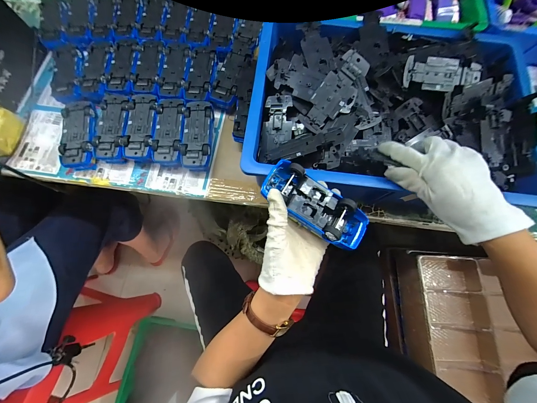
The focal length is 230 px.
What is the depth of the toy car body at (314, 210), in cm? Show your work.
Endpoints: (268, 173), (363, 236)
True size ≈ 13.7 cm
Size in the image = √((363 − 268)² + (236 − 173)²) = 114 px
Distance = focal length × true size / size in the image = 230 × 13.7 / 114 = 27.6 cm
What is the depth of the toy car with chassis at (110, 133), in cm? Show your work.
Endpoints: (114, 94), (108, 162)
True size ≈ 12.9 cm
Size in the image = √((114 − 108)² + (162 − 94)²) = 68 px
Distance = focal length × true size / size in the image = 230 × 12.9 / 68 = 43.6 cm
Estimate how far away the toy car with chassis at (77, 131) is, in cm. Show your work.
Endpoints: (78, 101), (77, 169)
True size ≈ 12.8 cm
Size in the image = √((78 − 77)² + (169 − 101)²) = 68 px
Distance = focal length × true size / size in the image = 230 × 12.8 / 68 = 43.3 cm
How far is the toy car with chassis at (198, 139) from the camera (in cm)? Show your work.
Endpoints: (200, 101), (193, 169)
True size ≈ 12.9 cm
Size in the image = √((200 − 193)² + (169 − 101)²) = 68 px
Distance = focal length × true size / size in the image = 230 × 12.9 / 68 = 43.6 cm
